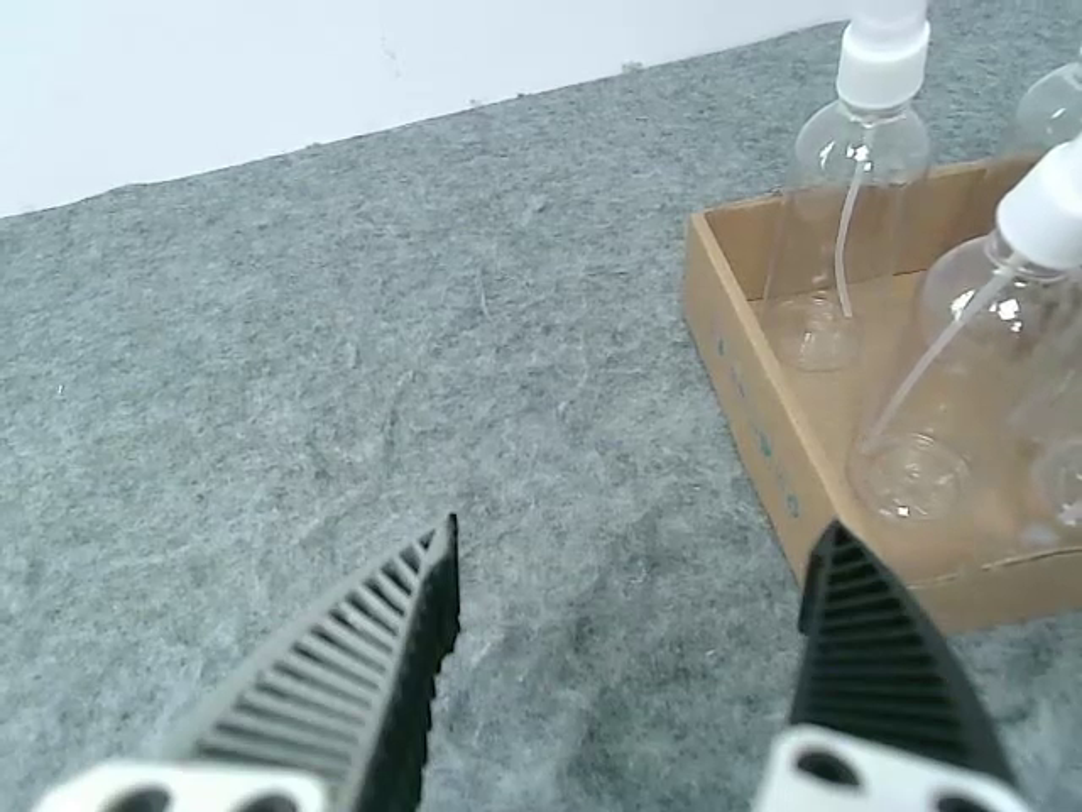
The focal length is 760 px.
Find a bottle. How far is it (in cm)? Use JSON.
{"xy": [863, 153], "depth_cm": 23.7}
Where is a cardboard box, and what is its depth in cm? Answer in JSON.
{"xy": [795, 418], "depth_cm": 22.0}
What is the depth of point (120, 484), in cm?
30.1
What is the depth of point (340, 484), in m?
0.289
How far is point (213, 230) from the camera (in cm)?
41.6
